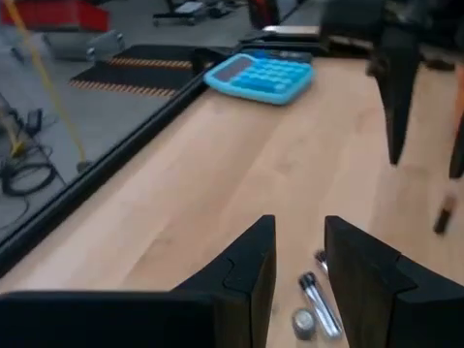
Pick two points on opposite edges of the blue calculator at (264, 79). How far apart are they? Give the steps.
Real span ≈ 16.6 cm
Edges: (209, 71), (307, 86)
Apparent span = √((307 − 209)² + (86 − 71)²) = 99 px
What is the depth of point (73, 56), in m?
3.396
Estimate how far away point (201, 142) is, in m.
0.412
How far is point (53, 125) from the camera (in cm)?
229.0
